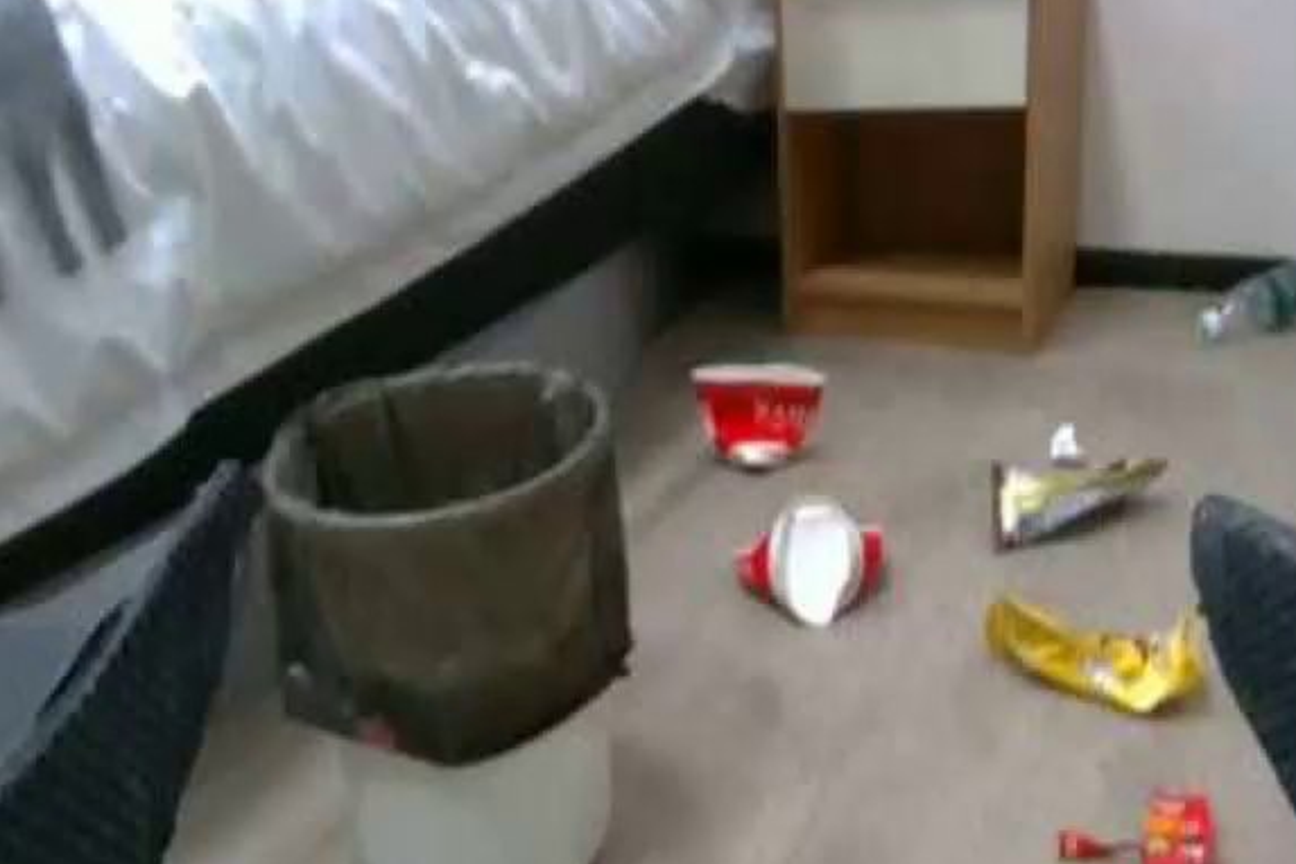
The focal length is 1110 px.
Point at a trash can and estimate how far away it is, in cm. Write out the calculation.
Pixel: (487, 704)
Edges: (278, 667), (629, 631)
Span in the image = √((629 − 278)² + (667 − 631)²) = 353 px
Real span ≈ 24.2 cm
Depth = focal length × real span / span in the image = 1110 × 24.2 / 353 = 76.1 cm
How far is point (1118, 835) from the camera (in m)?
0.806
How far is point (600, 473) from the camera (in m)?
0.749
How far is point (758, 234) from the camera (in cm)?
203.3
